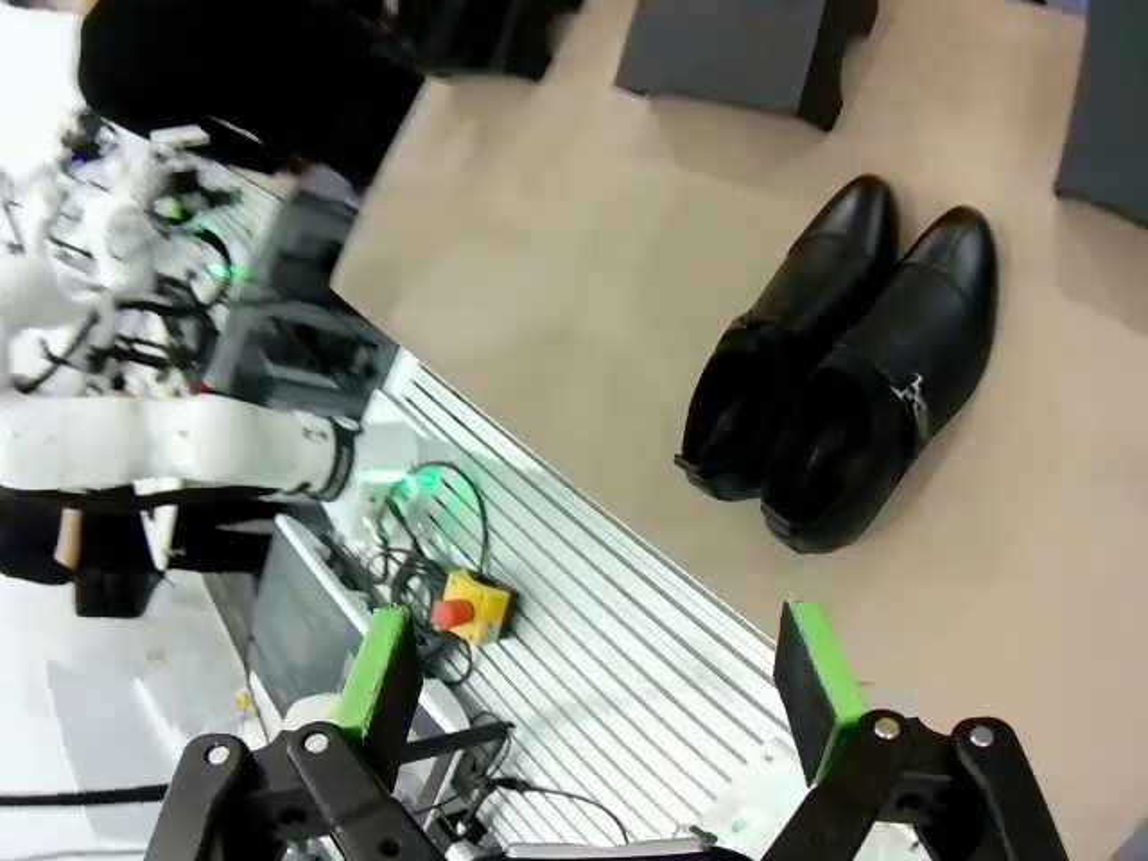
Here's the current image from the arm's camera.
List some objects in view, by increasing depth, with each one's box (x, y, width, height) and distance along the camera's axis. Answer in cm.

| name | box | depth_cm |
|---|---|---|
| black leather shoe | [762, 206, 235, 346] | 36.0 |
| black leather shoe | [674, 176, 223, 324] | 42.5 |
| dark gray box | [615, 0, 264, 131] | 44.9 |
| computer monitor | [248, 515, 222, 312] | 107.0 |
| dark gray box | [203, 300, 195, 120] | 228.4 |

